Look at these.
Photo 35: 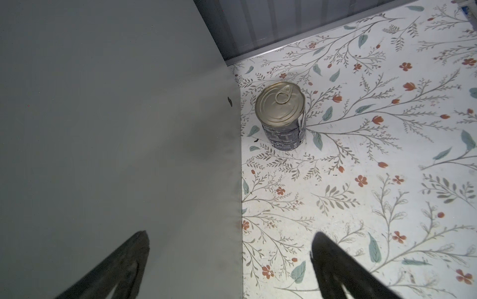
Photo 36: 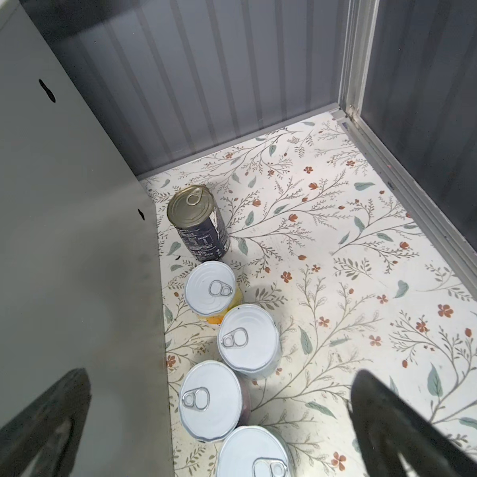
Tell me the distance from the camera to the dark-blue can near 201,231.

It's 15.3 inches away.

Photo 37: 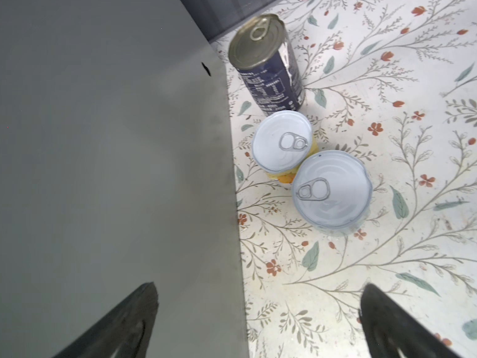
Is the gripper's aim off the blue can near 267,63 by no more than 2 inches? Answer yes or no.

No.

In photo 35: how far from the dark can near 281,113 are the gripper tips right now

It's 7.8 inches.

